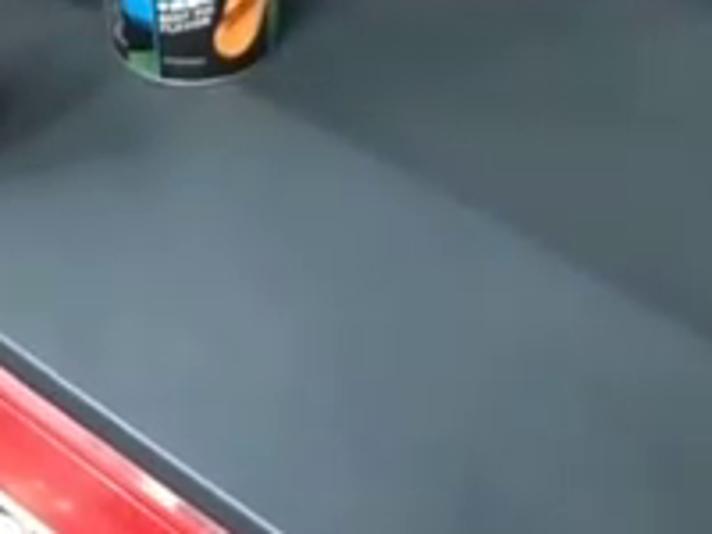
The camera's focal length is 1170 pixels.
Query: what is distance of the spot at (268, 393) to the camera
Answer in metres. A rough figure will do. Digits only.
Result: 0.35
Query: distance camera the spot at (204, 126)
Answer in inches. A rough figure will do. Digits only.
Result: 17
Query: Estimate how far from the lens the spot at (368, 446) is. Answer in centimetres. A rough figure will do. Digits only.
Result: 34
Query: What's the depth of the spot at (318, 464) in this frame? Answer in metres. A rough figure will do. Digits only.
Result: 0.34
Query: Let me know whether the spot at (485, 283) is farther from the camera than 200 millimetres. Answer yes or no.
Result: Yes.
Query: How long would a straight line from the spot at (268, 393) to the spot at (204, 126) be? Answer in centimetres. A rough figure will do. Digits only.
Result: 12
